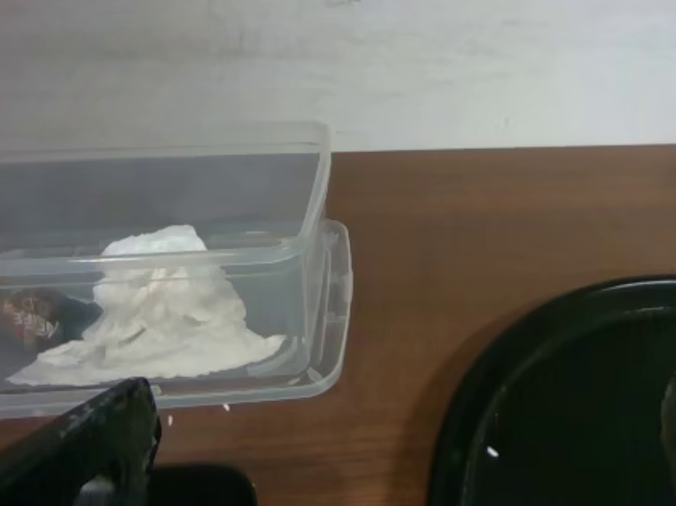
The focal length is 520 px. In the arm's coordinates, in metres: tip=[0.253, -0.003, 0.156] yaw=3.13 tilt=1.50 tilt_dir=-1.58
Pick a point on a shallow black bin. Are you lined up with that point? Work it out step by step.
Shallow black bin: at (548, 441)
Where the gripper would land if it went straight down: below the picture
Offset right in the picture ≈ 0.073 m
Offset up in the picture ≈ 0.116 m
Picture right, in the arm's axes = (cos(yaw), sin(yaw)) = (cos(3.13), sin(3.13)) = (-1.000, 0.012)
Picture up, in the arm's axes = (-sin(yaw), cos(yaw)) = (-0.012, -1.000)
Move = offset right · picture right + offset up · picture up = 0.073 · (-1.000, 0.012) + 0.116 · (-0.012, -1.000) = (-0.074, -0.115) m
New position = tip + move = (0.253, -0.003) + (-0.074, -0.115) = (0.179, -0.118) m
Distance to move = √((-0.074)² + (-0.115)²) = 0.137 m
Lined up (within 0.02 m)? 0.137 ≥ 0.02, so no
